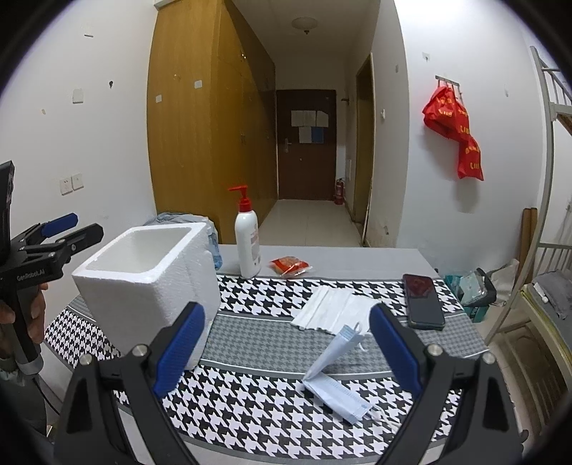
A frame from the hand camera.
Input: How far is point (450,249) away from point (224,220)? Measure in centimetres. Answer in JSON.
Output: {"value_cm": 175}
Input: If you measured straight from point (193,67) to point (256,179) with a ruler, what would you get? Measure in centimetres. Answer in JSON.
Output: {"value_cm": 159}
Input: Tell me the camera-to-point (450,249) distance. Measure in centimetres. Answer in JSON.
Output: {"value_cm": 129}
